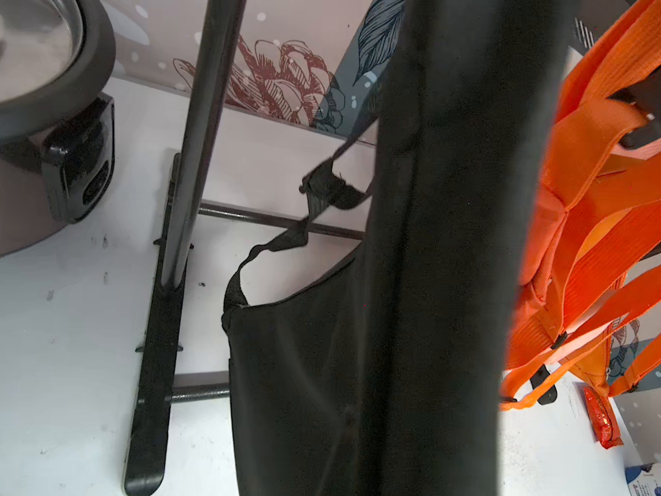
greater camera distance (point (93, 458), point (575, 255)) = point (93, 458)
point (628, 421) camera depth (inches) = 27
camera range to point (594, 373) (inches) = 18
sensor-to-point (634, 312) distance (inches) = 11
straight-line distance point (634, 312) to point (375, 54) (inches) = 18
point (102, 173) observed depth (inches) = 12
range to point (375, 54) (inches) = 20
